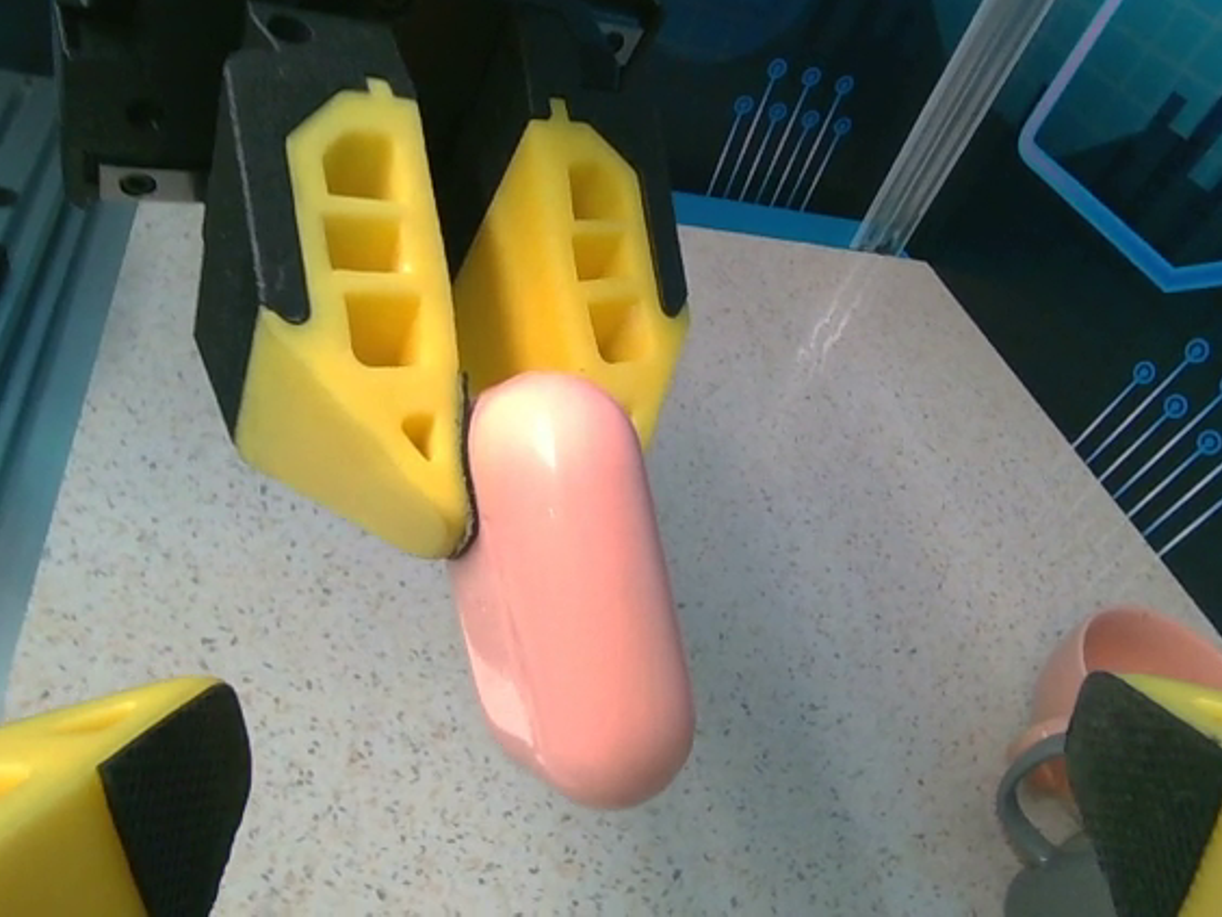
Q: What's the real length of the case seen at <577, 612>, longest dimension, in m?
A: It's 0.056m long.
